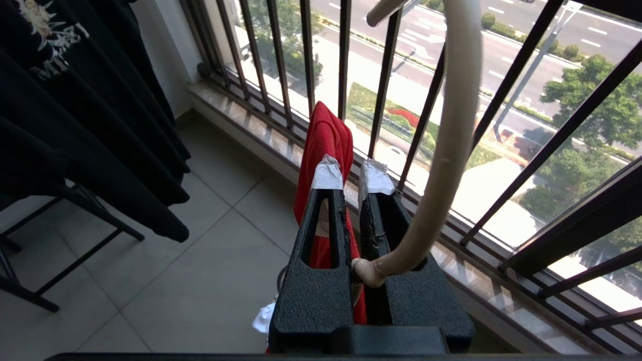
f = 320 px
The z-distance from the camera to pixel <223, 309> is 1.30 m.
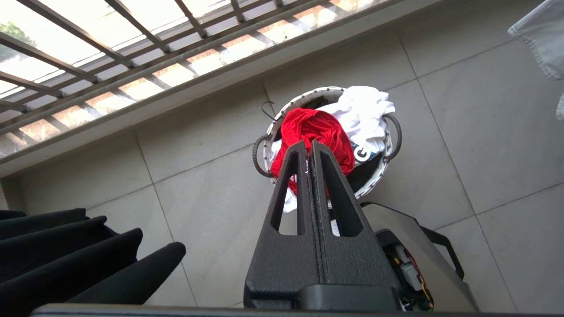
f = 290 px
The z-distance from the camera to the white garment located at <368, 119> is 0.86 m.
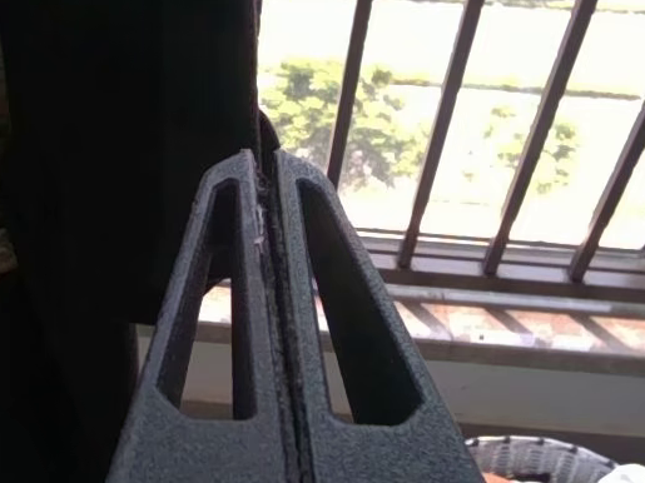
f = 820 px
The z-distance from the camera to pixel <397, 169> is 1.25 m.
